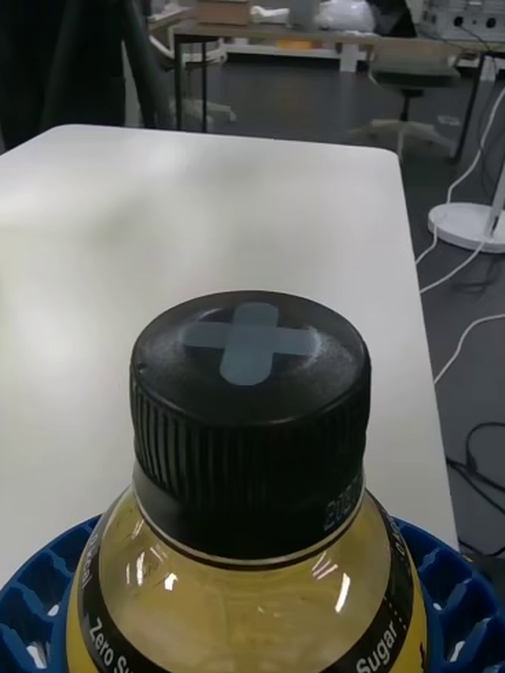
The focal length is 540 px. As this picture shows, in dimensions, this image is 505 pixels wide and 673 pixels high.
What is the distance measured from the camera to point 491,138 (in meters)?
3.532

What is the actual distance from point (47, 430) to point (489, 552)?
1.067m

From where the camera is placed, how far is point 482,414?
146.2 cm

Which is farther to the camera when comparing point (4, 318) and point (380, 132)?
point (380, 132)

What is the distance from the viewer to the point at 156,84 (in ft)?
4.270

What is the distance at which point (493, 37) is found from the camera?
240.4cm

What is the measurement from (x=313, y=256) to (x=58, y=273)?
25.8 cm

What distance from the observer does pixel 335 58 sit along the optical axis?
222.35 inches

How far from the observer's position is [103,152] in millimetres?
849

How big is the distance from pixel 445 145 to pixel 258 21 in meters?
1.454

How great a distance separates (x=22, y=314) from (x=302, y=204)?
380 mm

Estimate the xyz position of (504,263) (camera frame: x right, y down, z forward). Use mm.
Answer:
(1022, -296, 2195)

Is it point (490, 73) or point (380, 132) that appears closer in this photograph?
point (380, 132)

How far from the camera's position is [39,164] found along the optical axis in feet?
2.582

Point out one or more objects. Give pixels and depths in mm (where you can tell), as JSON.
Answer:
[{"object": "black cap", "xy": [249, 410]}, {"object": "tripod", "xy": [72, 10], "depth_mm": 1287}]

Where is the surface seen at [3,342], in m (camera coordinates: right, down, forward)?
(-0.199, 0.004, 0.430)

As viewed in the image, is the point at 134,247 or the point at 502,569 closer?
the point at 134,247

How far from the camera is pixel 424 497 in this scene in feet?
1.042
